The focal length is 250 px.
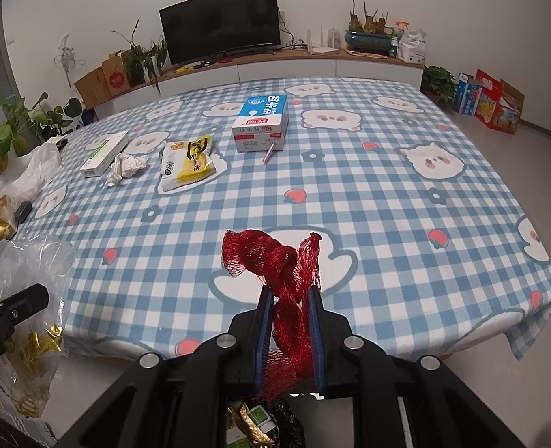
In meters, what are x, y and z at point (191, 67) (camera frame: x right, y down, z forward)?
(-0.534, -0.963, 1.269)

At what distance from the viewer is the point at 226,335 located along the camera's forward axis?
7.9 centimetres

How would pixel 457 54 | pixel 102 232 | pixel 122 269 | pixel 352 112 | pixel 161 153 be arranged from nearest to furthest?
pixel 122 269
pixel 102 232
pixel 161 153
pixel 352 112
pixel 457 54

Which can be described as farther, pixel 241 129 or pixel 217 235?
pixel 241 129

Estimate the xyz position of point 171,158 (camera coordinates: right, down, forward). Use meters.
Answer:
(-0.152, -0.096, 0.334)

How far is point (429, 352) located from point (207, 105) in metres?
0.561

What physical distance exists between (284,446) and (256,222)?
1.058ft

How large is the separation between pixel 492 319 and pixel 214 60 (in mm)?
1715

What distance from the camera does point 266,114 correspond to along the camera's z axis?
32.5cm

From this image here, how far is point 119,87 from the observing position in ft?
4.152

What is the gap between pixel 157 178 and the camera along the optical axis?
1.070 ft

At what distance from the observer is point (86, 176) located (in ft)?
1.226

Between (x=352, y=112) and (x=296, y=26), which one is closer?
(x=352, y=112)

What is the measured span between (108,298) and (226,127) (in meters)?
0.319

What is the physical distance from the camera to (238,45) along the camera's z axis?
126.3 centimetres

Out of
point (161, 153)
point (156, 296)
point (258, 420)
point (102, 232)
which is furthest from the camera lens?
point (258, 420)

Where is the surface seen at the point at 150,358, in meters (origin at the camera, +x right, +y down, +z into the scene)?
(-0.042, 0.043, 0.066)

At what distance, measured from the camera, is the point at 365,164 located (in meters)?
0.297

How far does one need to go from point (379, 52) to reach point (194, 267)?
5.409ft

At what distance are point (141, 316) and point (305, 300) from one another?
0.168 m

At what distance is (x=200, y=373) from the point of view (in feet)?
0.200

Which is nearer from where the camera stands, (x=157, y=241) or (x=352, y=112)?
(x=157, y=241)

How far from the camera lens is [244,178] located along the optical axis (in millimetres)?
300
